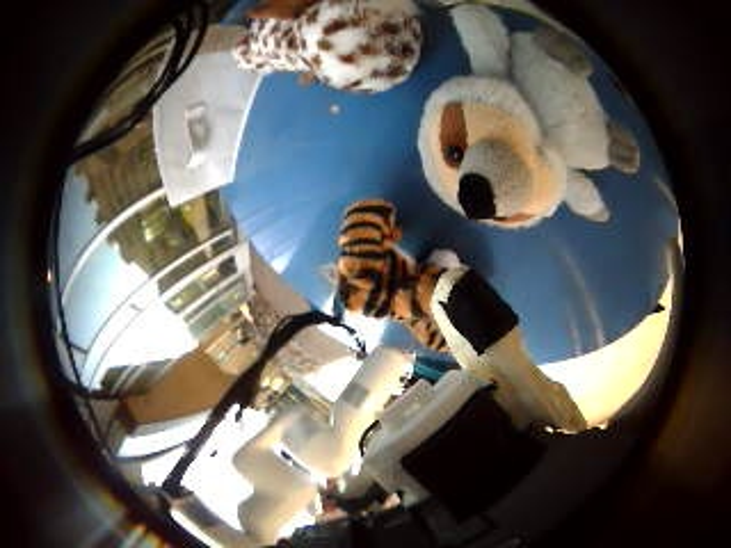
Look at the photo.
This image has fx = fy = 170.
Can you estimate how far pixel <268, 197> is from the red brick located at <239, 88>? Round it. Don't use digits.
Red brick not visible.
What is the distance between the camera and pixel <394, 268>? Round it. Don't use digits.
Five inches.
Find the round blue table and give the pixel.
<291, 183>
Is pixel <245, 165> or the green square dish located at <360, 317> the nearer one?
Not in view.
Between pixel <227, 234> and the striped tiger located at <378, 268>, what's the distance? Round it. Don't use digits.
One hundred eight inches.
